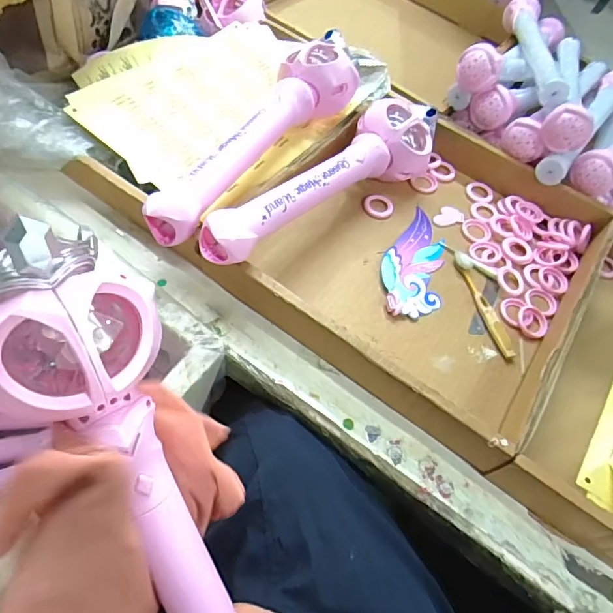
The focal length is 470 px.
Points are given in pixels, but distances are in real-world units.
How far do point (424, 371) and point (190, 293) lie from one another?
0.26 metres

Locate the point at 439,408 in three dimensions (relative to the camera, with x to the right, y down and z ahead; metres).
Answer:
(0.115, 0.088, 0.402)

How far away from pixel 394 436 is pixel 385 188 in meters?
0.32

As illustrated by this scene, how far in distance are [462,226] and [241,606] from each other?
0.48 m

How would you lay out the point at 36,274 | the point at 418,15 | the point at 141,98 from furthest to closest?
the point at 418,15
the point at 141,98
the point at 36,274

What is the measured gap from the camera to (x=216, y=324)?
47.7cm

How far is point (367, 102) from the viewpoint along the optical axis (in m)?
0.63

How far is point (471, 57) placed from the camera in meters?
0.58

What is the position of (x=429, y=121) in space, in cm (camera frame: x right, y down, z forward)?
(15.7, -23.6, 59.6)

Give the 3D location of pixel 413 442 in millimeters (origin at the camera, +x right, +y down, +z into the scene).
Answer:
(101, 128, 441)

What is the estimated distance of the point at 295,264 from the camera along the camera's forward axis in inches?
20.62

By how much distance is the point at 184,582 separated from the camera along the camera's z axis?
288 millimetres

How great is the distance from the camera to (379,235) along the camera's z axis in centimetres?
56.7

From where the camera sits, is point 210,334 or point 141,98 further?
point 141,98

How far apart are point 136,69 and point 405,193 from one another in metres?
0.36

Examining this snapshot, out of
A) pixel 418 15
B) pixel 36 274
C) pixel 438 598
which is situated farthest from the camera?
pixel 418 15

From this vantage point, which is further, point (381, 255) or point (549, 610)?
point (381, 255)

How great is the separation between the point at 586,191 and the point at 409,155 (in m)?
0.23

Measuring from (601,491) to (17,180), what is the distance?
65.5 cm

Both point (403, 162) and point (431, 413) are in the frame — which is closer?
point (431, 413)

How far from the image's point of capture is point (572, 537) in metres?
0.41

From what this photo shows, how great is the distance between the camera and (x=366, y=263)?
21.24 inches

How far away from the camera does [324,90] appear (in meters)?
0.56
